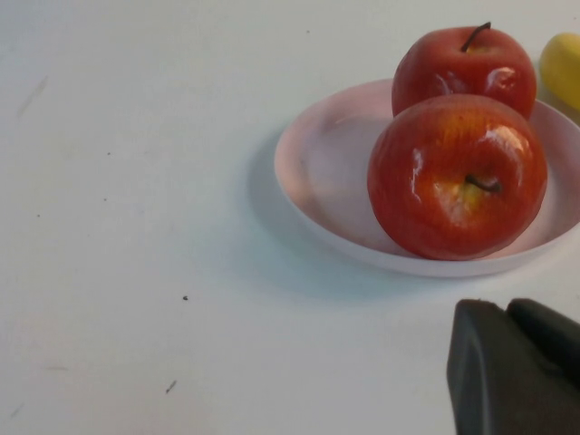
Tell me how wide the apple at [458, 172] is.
Maybe 8.0 centimetres.
